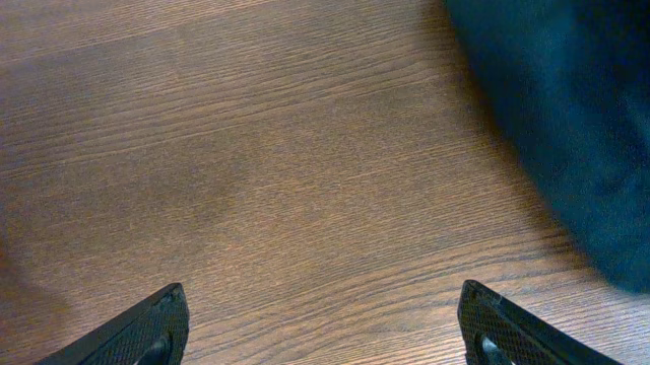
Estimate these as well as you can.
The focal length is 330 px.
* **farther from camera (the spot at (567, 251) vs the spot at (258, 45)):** spot at (258, 45)
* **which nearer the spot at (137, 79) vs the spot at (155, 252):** spot at (155, 252)
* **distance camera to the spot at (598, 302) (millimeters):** 209
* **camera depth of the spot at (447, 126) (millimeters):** 245
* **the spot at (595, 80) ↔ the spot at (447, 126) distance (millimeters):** 113
